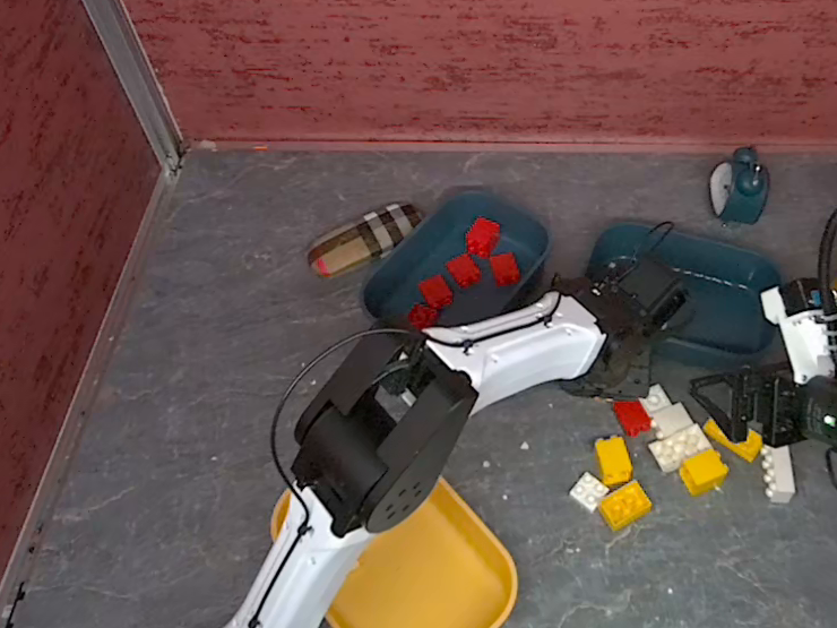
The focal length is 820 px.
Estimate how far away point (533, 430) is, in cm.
95.5
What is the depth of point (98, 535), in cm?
87.0
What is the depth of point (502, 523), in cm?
87.8
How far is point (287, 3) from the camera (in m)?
1.082
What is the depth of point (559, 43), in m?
1.128
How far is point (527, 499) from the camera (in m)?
0.897
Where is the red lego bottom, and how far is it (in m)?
(483, 235), 1.098 m
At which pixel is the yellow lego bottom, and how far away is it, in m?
(623, 507), 0.888 m
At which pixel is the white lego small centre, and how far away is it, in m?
(588, 490), 0.895 m
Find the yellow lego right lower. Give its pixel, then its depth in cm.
(705, 471), 89.9 cm
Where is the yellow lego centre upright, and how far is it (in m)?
(613, 459), 0.900 m
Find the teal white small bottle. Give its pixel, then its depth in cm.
(739, 187), 110.3 cm
